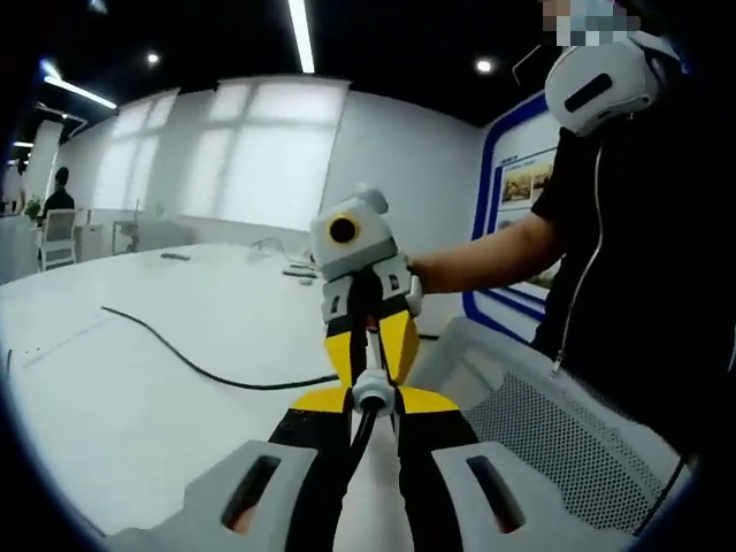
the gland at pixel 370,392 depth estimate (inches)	4
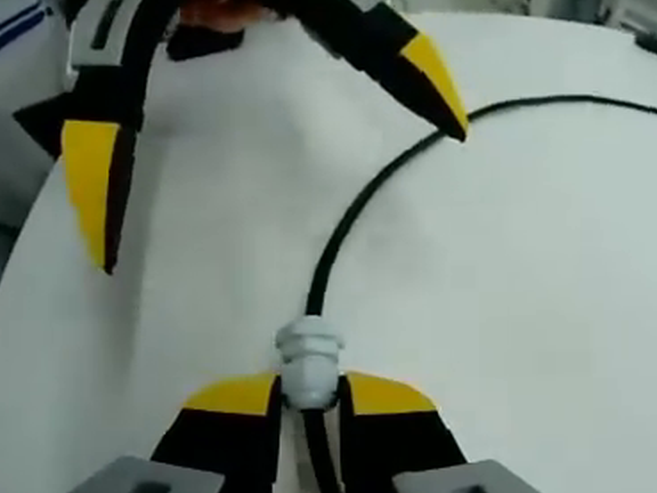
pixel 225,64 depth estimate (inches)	14
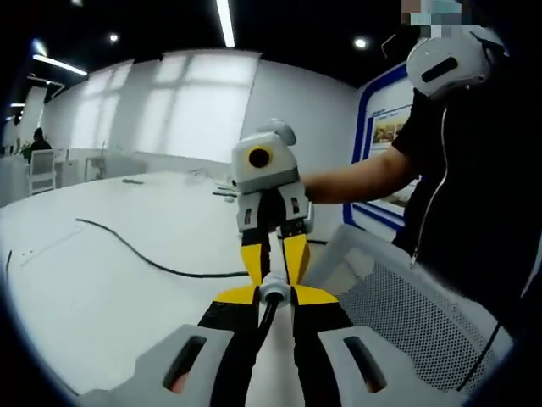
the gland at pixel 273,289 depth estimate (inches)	4
